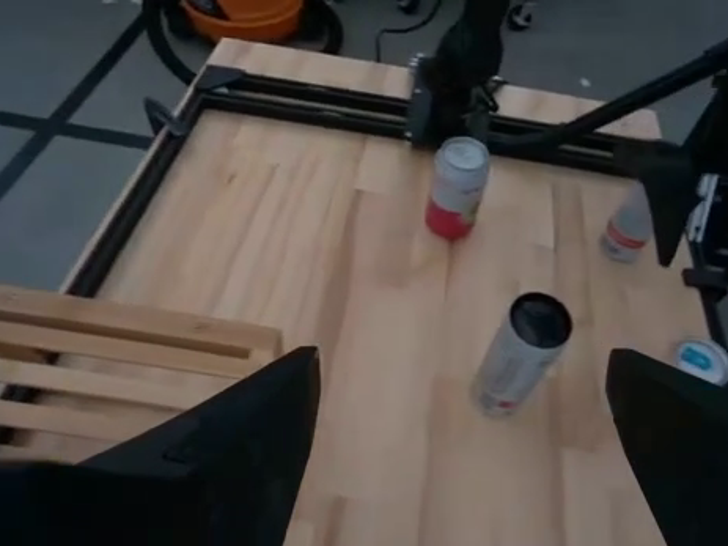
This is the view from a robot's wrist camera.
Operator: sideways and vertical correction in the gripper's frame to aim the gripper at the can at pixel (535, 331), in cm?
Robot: Right: 8 cm and down: 12 cm.
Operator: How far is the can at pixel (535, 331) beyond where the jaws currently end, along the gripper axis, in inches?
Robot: 11 in.
